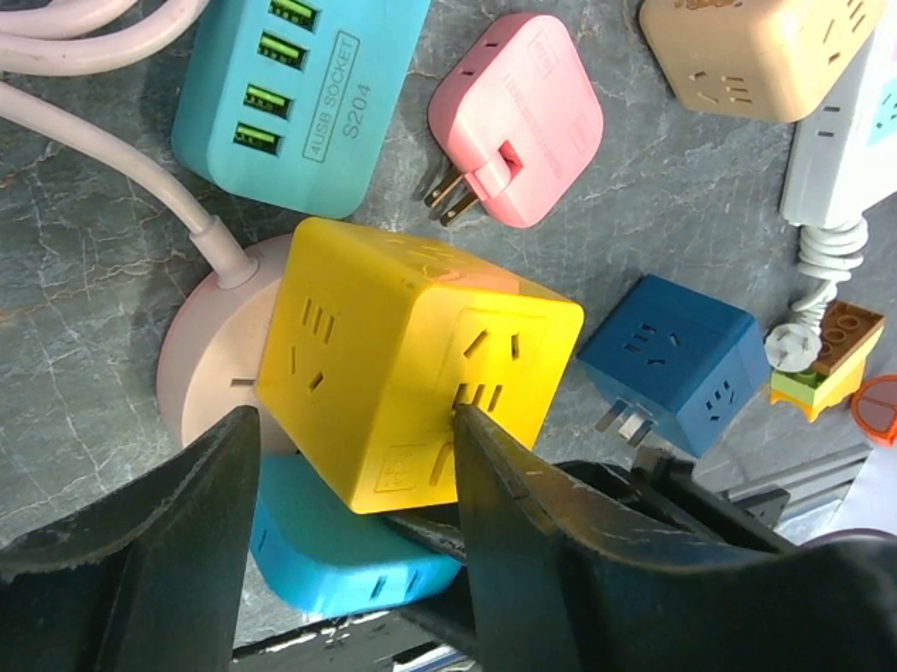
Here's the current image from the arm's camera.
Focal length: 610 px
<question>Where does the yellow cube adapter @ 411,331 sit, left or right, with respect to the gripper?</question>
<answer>Right for the yellow cube adapter @ 411,331.</answer>
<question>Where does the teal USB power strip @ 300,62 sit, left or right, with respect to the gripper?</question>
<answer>Left for the teal USB power strip @ 300,62.</answer>
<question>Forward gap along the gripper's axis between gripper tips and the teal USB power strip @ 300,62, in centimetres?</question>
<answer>It's 7.1 centimetres.</answer>
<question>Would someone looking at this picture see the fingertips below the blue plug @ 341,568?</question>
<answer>No.</answer>
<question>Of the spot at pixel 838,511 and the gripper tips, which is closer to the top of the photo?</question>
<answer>The gripper tips are closer to the top edge than the spot at pixel 838,511.</answer>
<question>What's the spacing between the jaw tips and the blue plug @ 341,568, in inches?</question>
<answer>1.6 inches from the fingertips.</answer>
